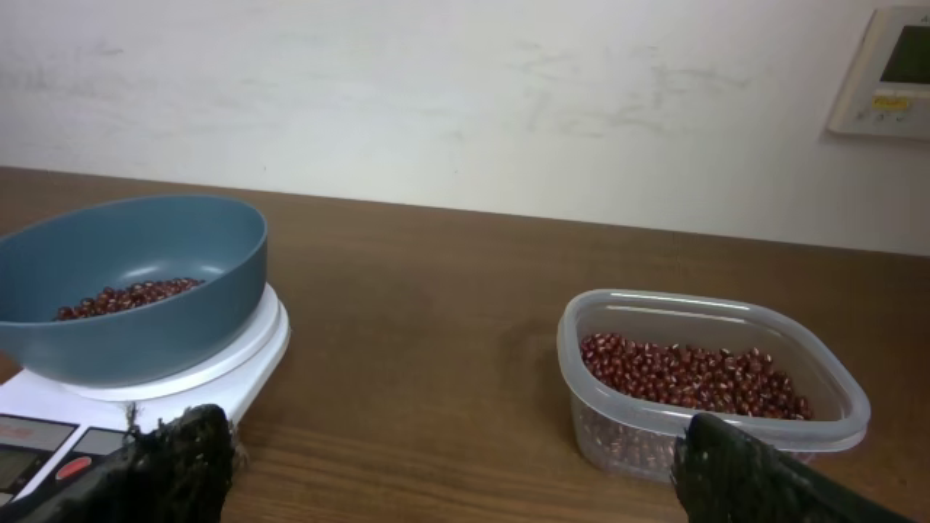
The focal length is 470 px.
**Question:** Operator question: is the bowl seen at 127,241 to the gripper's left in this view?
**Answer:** Yes

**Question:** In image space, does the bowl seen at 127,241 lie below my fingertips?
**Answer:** No

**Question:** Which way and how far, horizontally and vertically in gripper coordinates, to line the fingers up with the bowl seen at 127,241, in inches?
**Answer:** Left 10.2 in, then down 2.5 in

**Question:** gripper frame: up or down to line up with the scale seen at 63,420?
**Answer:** Down

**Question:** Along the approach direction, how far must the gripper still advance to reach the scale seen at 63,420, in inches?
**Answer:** About 5.4 in

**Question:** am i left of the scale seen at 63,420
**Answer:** No

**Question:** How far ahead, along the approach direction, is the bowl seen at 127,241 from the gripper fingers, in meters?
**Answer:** About 0.259 m

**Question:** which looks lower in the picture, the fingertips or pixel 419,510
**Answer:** Pixel 419,510

